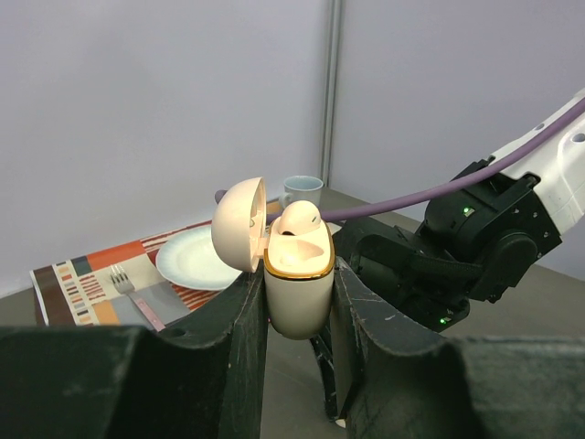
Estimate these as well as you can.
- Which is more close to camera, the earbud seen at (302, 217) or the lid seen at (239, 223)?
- The lid.
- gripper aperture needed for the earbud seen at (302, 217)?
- About 14 mm.
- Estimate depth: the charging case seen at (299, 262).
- About 108 mm.
